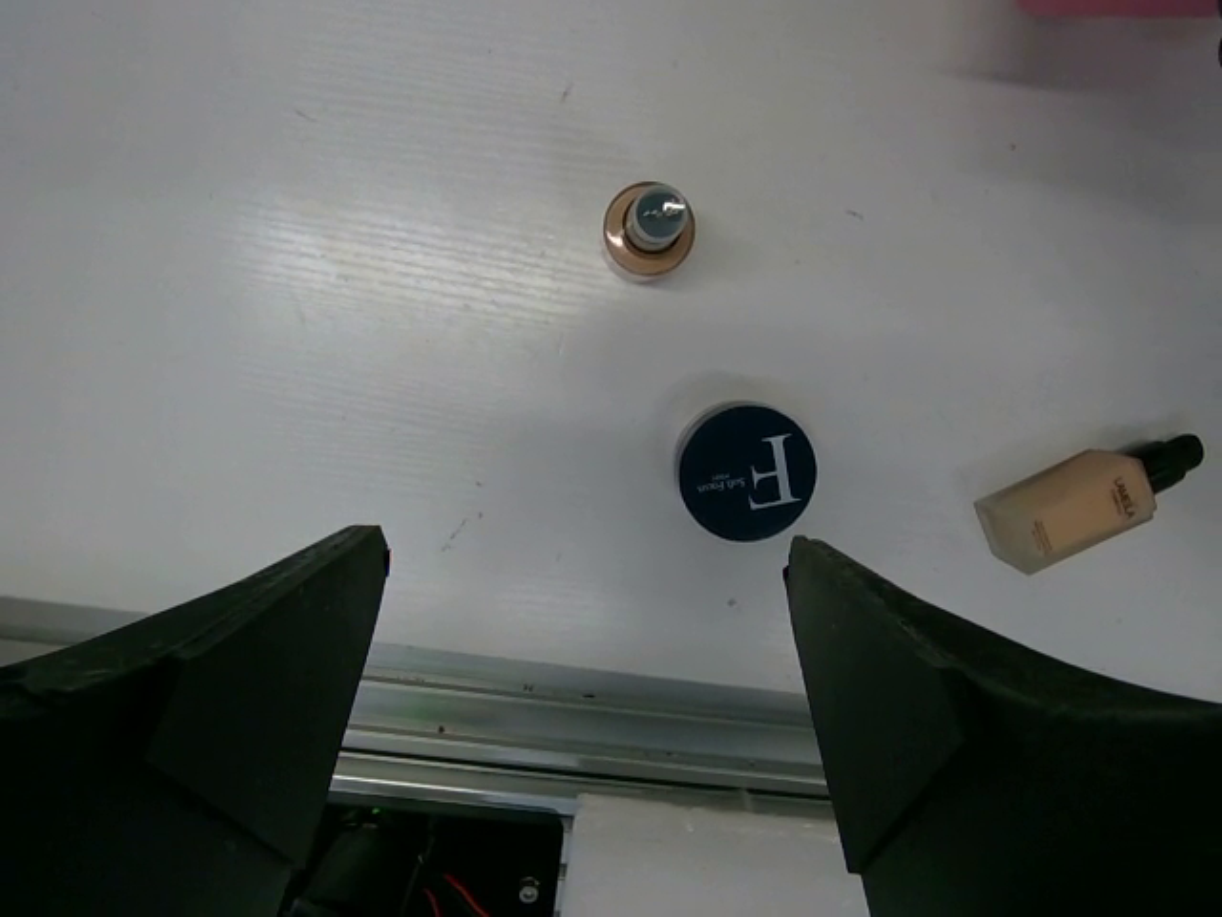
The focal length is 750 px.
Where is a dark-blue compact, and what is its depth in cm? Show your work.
Pixel: (745, 470)
Edge pixels: (676, 472), (816, 472)
Span in pixels = 816 − 676 = 140 px
Physical span ≈ 6.4 cm
Depth = focal length × physical span / span in pixels = 750 × 6.4 / 140 = 34.3 cm
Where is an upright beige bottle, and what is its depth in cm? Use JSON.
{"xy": [650, 228], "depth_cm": 25.8}
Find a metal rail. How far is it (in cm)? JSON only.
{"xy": [573, 698], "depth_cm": 39.0}
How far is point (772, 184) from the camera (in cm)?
34.1
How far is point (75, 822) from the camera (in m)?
0.07
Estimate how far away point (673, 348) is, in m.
0.35
